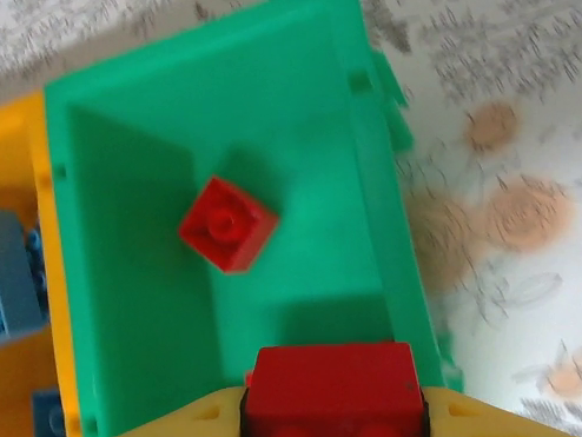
depth from camera for the red brick seen at (330, 415)
Tell me briefly. 72 millimetres, roughly.
depth from camera for the green bin seen at (377, 178)
Tell me briefly. 127 millimetres, roughly.
depth from camera for the point at (484, 256)
Tell me briefly. 185 millimetres, roughly.
depth from camera for the point at (266, 179)
Tell me briefly. 223 millimetres, roughly.
depth from camera for the point at (264, 130)
Tell me briefly. 220 millimetres, roughly.
depth from camera for the point at (268, 293)
Tell me briefly. 218 millimetres, roughly.
Let me know the depth of the point at (569, 7). Tell me briefly. Roughly 180 millimetres.
